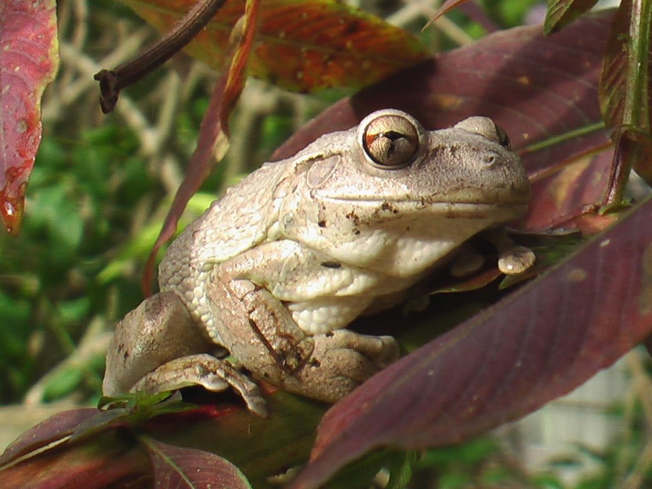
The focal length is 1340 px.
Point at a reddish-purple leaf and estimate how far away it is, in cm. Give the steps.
Location: (514, 101)
Opposite edges: (297, 132), (600, 116)
Apparent span = √((600 - 297)² + (132 - 116)²) = 303 px
Actual span ≈ 5.0 cm
Distance from the camera = focal length · actual span / apparent span = 1340 · 5.0 / 303 = 22.1 cm
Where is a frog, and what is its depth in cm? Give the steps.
Location: (314, 259)
Opposite edges: (106, 392), (507, 138)
Apparent span = √((507 - 106)² + (392 - 138)²) = 475 px
Actual span ≈ 7.3 cm
Distance from the camera = focal length · actual span / apparent span = 1340 · 7.3 / 475 = 20.6 cm
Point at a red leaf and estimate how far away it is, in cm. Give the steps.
Location: (191, 173)
Opposite edges: (144, 295), (226, 74)
Apparent span = √((226 - 144)² + (295 - 74)²) = 236 px
Actual span ≈ 3.5 cm
Distance from the camera = focal length · actual span / apparent span = 1340 · 3.5 / 236 = 19.9 cm
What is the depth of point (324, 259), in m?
0.210
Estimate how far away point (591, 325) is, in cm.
14.5
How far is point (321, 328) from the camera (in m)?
0.206
